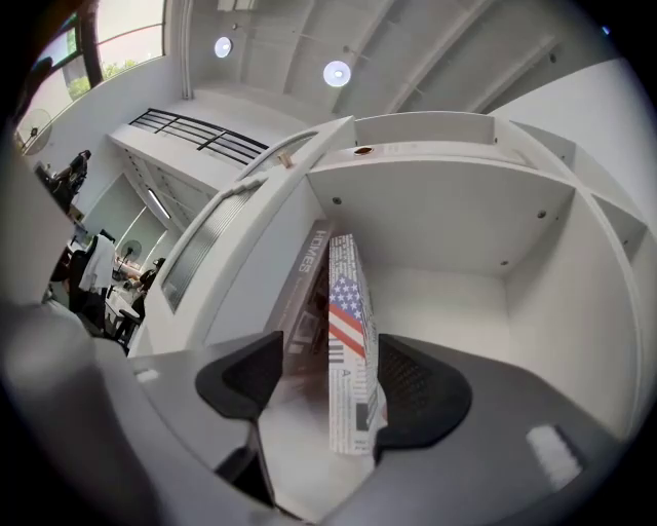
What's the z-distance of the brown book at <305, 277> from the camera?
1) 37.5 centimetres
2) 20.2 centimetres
2)

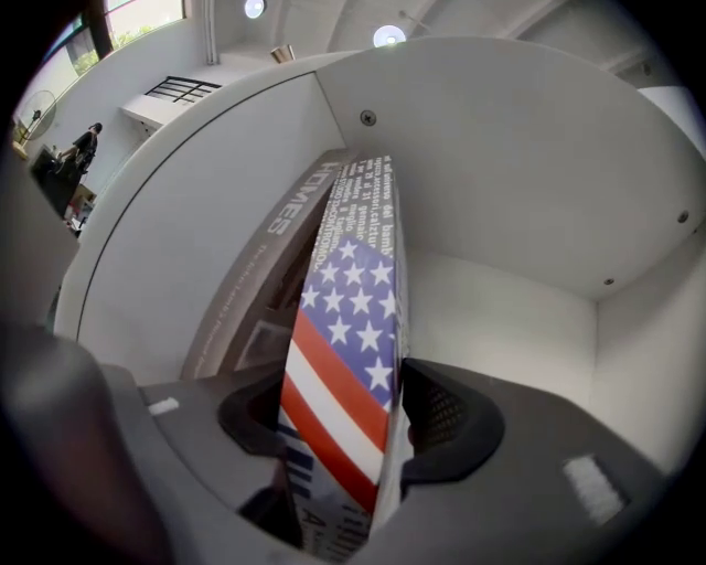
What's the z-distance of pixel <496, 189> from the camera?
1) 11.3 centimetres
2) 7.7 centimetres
1)

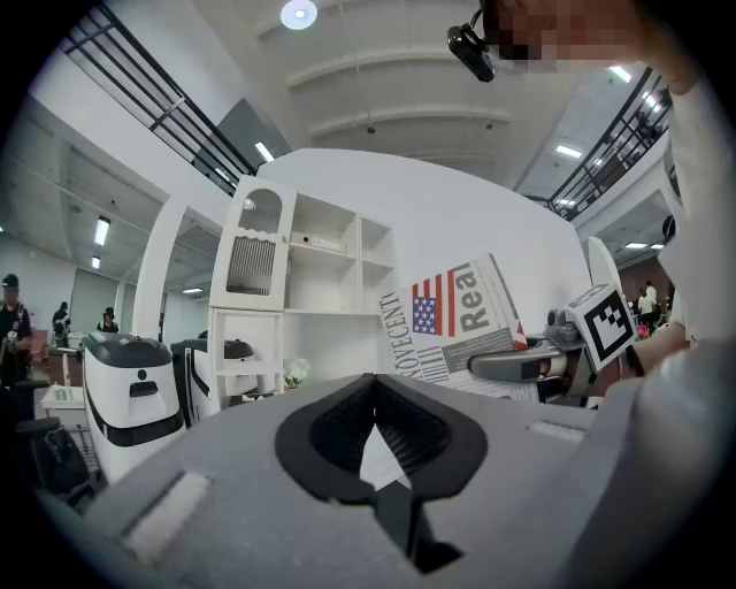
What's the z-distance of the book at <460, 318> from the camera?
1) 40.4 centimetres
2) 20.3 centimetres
2)

